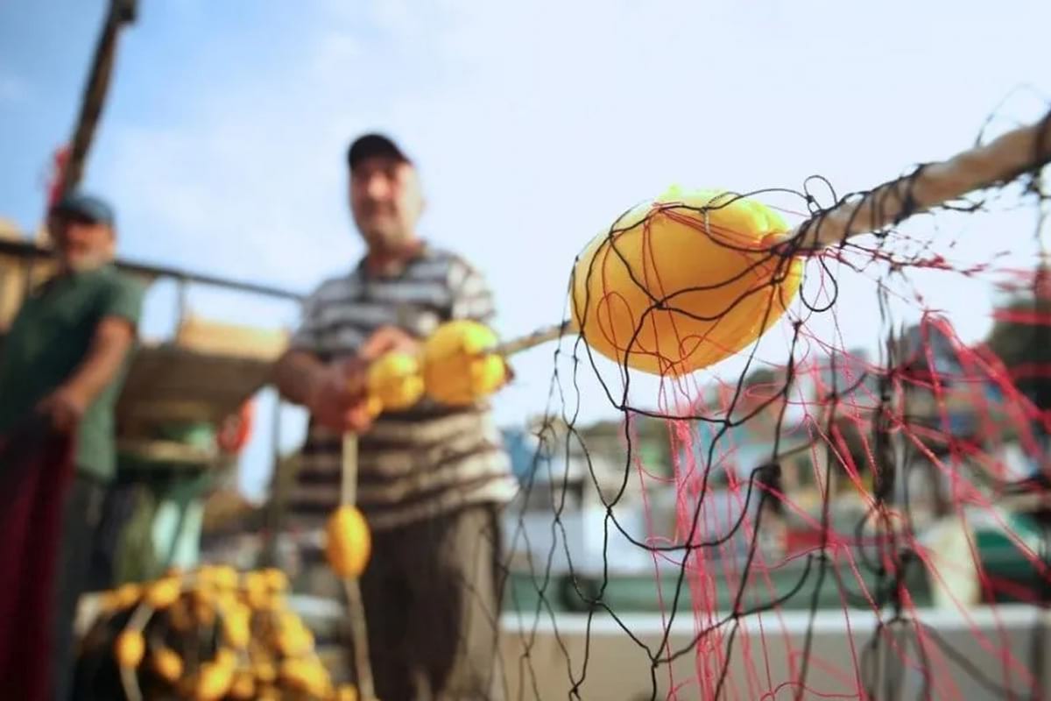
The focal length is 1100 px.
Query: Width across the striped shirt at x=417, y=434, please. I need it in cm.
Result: 63.9 centimetres
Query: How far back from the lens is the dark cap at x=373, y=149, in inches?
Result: 118.0 inches
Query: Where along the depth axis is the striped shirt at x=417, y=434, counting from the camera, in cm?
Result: 276.8 centimetres
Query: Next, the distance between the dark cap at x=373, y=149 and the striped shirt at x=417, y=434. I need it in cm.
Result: 80.2 centimetres
